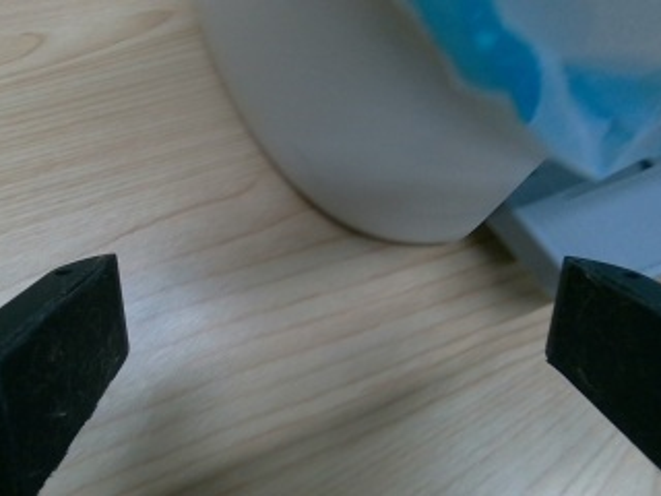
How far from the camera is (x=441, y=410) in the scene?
0.123 metres

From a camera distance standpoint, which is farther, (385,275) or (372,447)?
(385,275)

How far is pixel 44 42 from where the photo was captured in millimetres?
162

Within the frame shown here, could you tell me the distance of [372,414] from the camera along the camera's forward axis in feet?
0.390

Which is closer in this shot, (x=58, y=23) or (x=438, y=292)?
(x=438, y=292)

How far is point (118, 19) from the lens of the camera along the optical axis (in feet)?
0.573

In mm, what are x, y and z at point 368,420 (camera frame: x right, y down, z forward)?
(10, 45, 118)

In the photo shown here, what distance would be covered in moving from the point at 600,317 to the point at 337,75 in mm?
80

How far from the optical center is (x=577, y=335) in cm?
8.5

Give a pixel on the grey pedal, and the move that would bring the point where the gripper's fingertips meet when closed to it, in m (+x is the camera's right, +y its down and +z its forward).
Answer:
(614, 207), offset (0.082, -0.019, 0.022)

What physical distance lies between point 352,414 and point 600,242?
0.082 metres

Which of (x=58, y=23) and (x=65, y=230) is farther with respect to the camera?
(x=58, y=23)

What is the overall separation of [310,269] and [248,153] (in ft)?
0.158

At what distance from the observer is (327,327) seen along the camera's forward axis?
0.420 ft

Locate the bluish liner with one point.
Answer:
(575, 71)

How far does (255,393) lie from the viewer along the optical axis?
0.116 meters

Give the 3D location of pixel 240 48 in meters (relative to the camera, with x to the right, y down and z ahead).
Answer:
(-0.030, -0.066, 0.147)

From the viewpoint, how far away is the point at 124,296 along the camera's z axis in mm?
121

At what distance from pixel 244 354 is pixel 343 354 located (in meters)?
0.027
